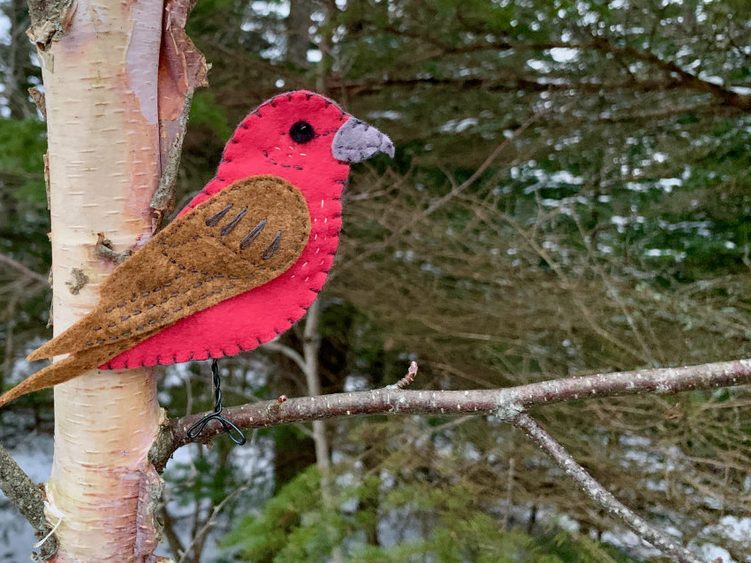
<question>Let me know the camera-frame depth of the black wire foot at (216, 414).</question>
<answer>6.7 in</answer>
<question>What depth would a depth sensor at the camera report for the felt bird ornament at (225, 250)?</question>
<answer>6.4 in</answer>
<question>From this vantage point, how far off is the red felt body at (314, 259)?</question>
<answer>6.8 in</answer>
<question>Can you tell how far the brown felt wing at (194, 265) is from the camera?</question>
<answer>6.4 in</answer>
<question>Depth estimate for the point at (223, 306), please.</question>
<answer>6.6 in</answer>
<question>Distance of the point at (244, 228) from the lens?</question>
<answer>6.4 in</answer>
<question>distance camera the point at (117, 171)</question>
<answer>6.3 in</answer>
